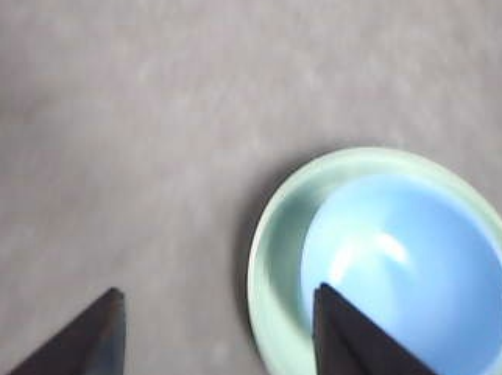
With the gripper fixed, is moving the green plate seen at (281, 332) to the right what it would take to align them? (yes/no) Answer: No
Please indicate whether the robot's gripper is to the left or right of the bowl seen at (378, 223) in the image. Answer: Left
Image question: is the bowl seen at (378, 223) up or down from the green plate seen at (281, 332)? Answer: Up
